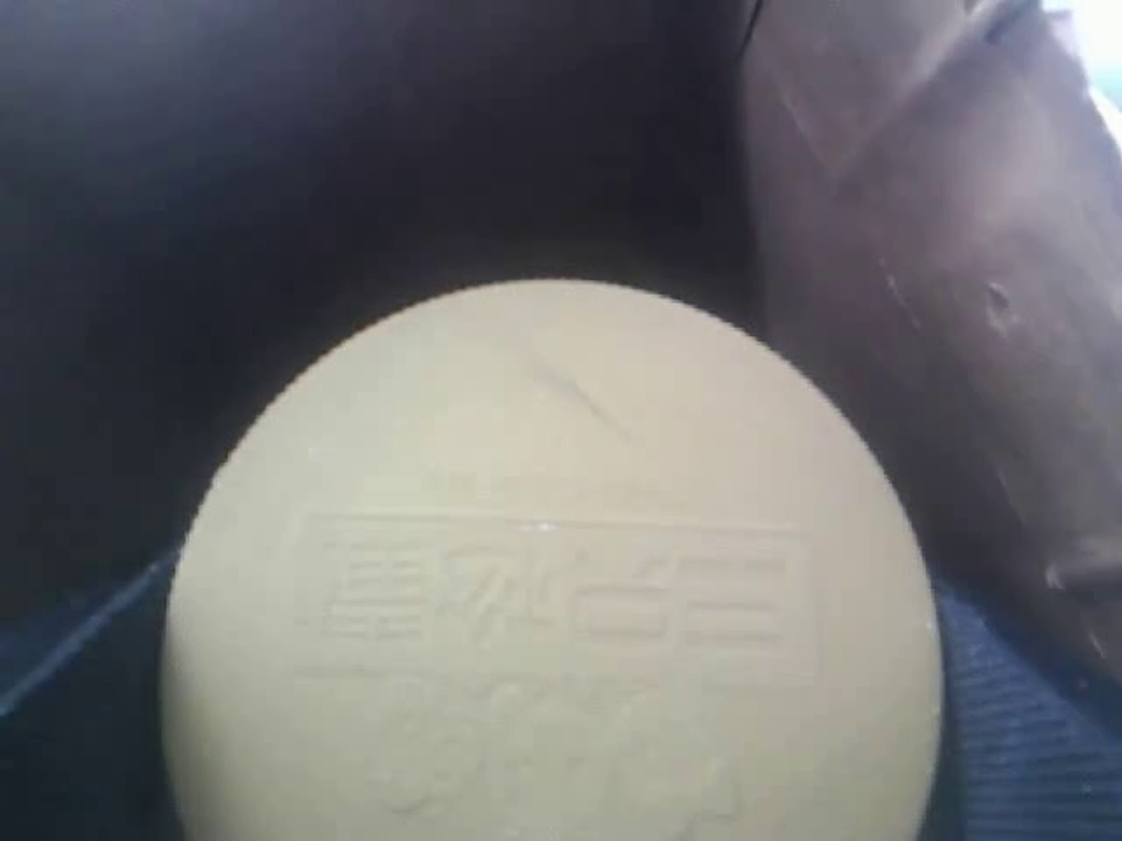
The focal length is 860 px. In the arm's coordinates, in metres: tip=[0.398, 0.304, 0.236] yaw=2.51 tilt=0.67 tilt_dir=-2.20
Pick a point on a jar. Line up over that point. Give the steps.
Jar: pixel (553, 579)
Spot straight below the gripper: (554, 611)
Offset right in the image ≈ -0.001 m
Offset up in the image ≈ 0.000 m
Image right, in the arm's axes = (cos(yaw), sin(yaw)) = (cos(2.51), sin(2.51)) = (-0.807, 0.590)
Image up, in the arm's axes = (-sin(yaw), cos(yaw)) = (-0.590, -0.807)
Move = offset right × image right + offset up × image up = -0.001 × (-0.807, 0.590) + 0.000 × (-0.590, -0.807) = (0.001, -0.001) m
Target = tip + move = (0.398, 0.304) + (0.001, -0.001) = (0.399, 0.303) m
Distance to move = √(0.001² + (-0.001)²) = 0.001 m
Lined up before the move (within 0.02 m)? 0.001 < 0.02, so yes
